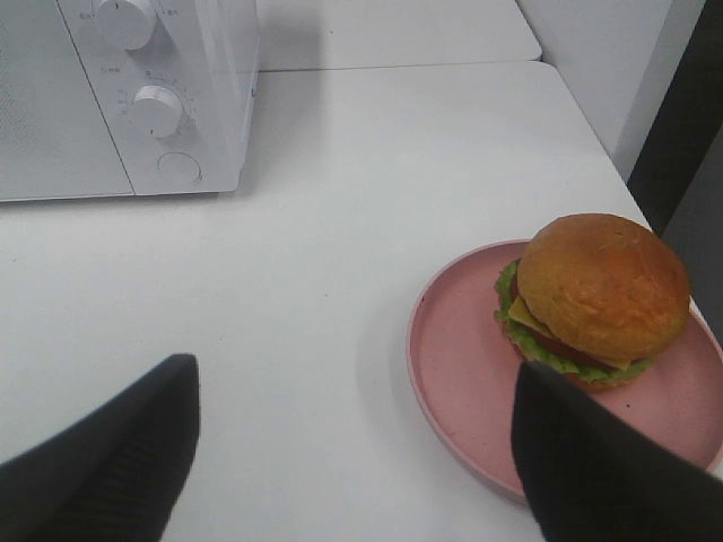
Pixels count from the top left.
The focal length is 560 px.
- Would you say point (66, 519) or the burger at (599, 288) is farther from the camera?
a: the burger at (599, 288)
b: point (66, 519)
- a: the burger at (599, 288)
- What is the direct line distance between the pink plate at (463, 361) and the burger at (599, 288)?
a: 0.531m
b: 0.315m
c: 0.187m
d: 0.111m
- d: 0.111m
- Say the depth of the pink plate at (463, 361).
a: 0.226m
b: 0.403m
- b: 0.403m
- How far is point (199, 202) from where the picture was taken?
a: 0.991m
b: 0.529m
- b: 0.529m
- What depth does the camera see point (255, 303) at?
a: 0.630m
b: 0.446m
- b: 0.446m
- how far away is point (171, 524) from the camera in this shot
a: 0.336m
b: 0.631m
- a: 0.336m
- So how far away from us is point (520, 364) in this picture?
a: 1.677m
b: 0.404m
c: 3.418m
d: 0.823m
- b: 0.404m
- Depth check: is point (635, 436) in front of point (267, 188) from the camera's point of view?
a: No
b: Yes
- b: Yes
